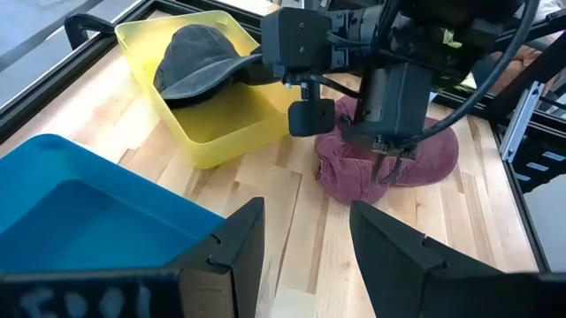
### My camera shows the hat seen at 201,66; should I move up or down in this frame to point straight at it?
Up from the camera's view.

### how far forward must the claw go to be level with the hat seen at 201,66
About 12.1in along the axis.

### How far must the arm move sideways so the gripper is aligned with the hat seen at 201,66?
From here, 4.9in left.

